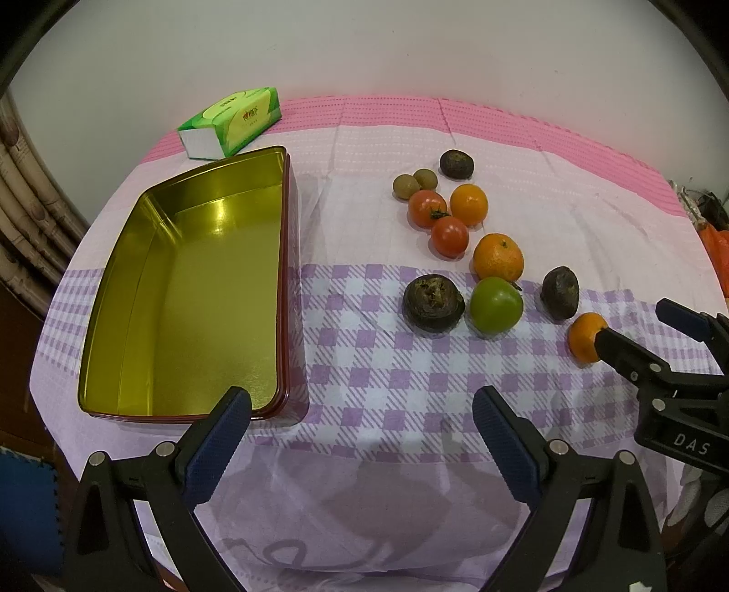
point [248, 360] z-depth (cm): 18
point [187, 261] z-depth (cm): 22
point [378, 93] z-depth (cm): 39
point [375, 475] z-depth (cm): 14
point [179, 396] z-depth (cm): 17
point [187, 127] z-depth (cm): 27
